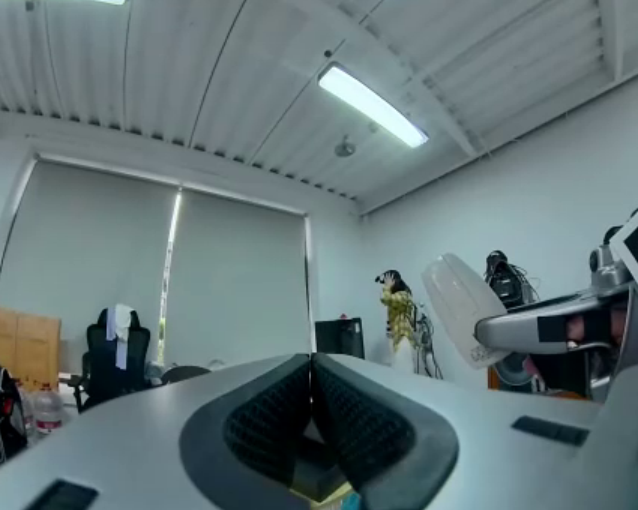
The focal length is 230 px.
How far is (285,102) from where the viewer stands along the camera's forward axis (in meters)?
2.017

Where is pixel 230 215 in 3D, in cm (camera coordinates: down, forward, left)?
(-54.1, 293.5, 120.9)

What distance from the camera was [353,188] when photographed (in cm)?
371.2

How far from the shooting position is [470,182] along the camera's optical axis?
9.227ft

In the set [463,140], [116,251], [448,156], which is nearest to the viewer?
[116,251]

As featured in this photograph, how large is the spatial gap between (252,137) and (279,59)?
1049mm

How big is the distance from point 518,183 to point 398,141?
167.9cm

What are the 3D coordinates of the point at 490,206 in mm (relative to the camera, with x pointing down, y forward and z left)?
(-631, 2601, -2292)

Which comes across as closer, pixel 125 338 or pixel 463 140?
pixel 125 338

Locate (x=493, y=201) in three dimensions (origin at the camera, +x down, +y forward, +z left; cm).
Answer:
(-68.7, 256.9, -232.4)

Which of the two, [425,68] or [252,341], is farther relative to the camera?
[252,341]

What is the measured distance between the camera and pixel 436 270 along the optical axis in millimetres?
213

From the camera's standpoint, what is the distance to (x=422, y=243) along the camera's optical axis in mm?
3314

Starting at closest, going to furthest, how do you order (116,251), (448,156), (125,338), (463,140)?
(125,338) → (116,251) → (463,140) → (448,156)

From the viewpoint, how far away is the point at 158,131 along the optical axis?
2112 mm

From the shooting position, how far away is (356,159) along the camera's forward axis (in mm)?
2996

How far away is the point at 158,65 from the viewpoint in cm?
136.8

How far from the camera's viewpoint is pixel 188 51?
1327mm

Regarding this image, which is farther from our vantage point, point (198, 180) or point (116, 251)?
point (198, 180)

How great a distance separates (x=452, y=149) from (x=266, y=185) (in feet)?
8.913

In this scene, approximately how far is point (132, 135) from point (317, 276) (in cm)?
310.0

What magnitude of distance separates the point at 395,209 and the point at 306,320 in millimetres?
2335

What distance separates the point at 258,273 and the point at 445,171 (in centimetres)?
299.8
